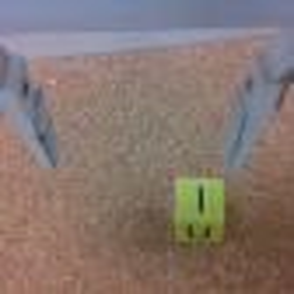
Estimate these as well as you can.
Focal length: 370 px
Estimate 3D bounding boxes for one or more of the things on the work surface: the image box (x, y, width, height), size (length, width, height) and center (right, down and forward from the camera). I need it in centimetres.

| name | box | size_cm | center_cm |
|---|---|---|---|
| yellow cube | [175, 178, 49, 64] | [3.5, 3.4, 3.5] | [3.7, 4.7, 26.7] |

